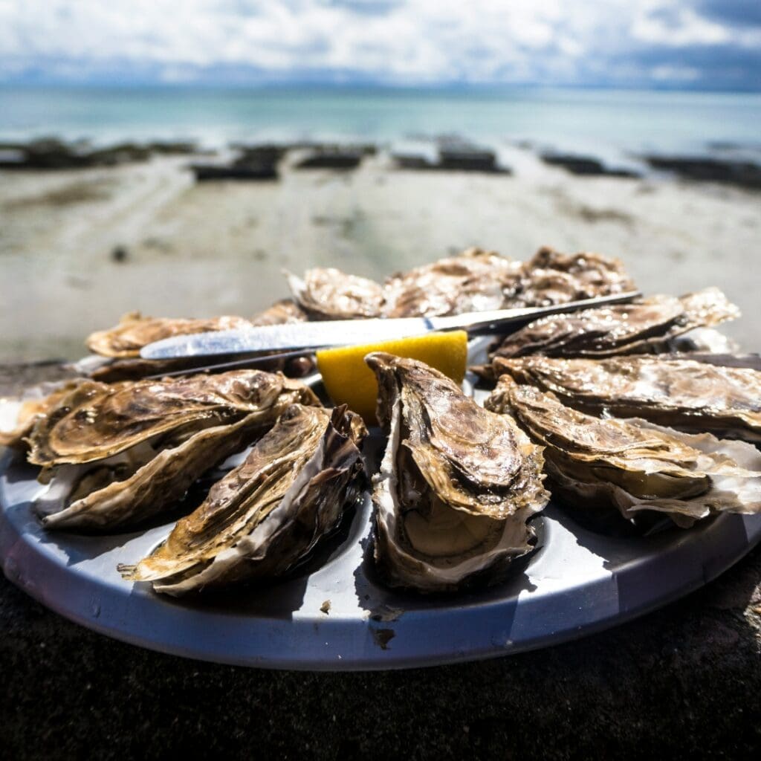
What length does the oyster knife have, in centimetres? 20
